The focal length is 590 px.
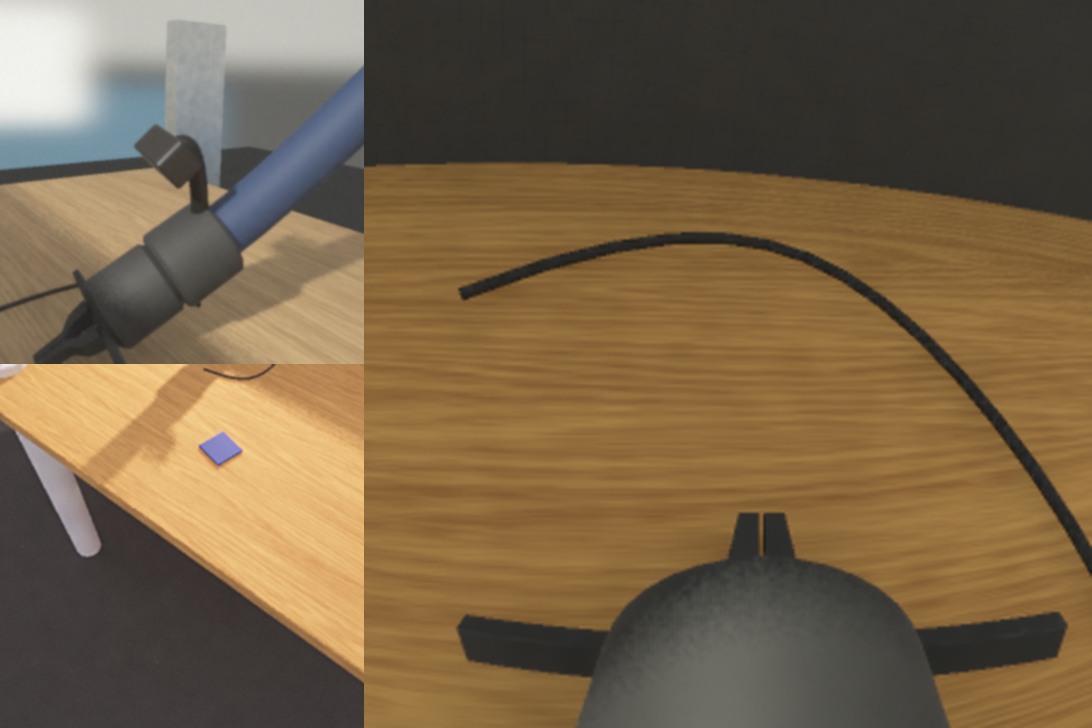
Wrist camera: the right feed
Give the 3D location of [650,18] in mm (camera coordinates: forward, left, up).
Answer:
(244, 38, 162)

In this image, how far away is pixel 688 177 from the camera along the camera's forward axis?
30.1cm

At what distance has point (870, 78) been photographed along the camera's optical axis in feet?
0.91

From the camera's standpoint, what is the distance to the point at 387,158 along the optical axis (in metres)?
0.28

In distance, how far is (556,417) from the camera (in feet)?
0.61

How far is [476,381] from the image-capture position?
0.623ft

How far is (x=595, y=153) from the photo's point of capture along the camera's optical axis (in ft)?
0.96

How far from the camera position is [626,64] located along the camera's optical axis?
0.853ft

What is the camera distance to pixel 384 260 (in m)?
0.23

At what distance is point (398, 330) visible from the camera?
200mm
